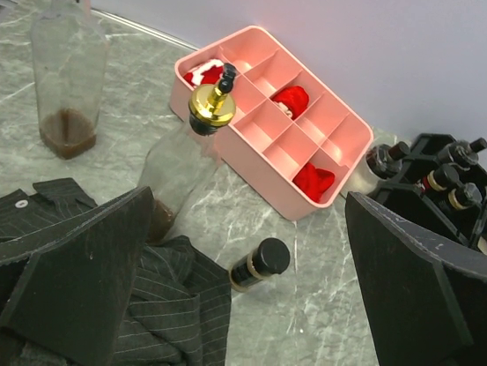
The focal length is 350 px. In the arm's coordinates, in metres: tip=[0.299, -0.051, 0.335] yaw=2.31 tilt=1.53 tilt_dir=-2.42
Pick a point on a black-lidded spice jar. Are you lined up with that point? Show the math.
Black-lidded spice jar: at (268, 260)
Where the gripper would land, going straight down: (147, 307)
Error right in the picture ≈ 0.117 m
Error up in the picture ≈ 0.062 m
Picture right, in the arm's axes = (cos(yaw), sin(yaw)) = (cos(2.31), sin(2.31)) = (-0.674, 0.739)
Picture up, in the arm's axes = (-sin(yaw), cos(yaw)) = (-0.739, -0.674)
Move = error right * picture right + error up * picture up = 0.117 * (-0.674, 0.739) + 0.062 * (-0.739, -0.674) = (-0.125, 0.045) m
Target = tip + move = (0.299, -0.051) + (-0.125, 0.045) = (0.174, -0.006) m
Length of the move = sqrt((-0.125)^2 + 0.045^2) = 0.133 m
Lined up (within 0.02 m)? 0.133 >= 0.02, so no
